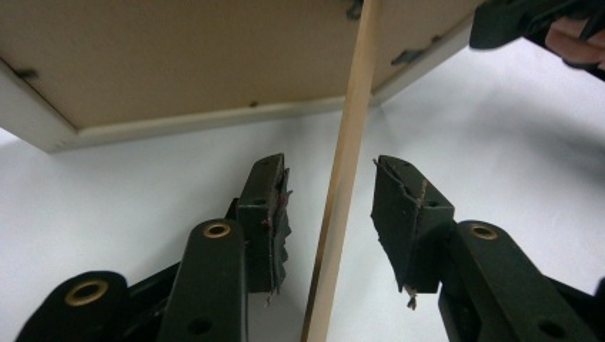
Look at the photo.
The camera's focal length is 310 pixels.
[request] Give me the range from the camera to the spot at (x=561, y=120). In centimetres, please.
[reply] In this image, the depth of the spot at (x=561, y=120) is roughly 33.0 centimetres.
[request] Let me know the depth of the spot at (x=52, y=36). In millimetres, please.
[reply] From the viewpoint of this photo, the spot at (x=52, y=36) is 107 millimetres away.
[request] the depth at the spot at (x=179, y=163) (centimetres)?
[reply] The z-distance from the camera to the spot at (x=179, y=163) is 20.5 centimetres.
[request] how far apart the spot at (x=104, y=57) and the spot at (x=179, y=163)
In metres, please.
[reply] The spot at (x=104, y=57) and the spot at (x=179, y=163) are 0.090 metres apart.
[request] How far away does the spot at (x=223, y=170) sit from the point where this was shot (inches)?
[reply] Relative to the camera, the spot at (x=223, y=170) sits at a depth of 8.2 inches.
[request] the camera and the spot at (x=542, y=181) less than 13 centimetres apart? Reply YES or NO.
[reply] NO
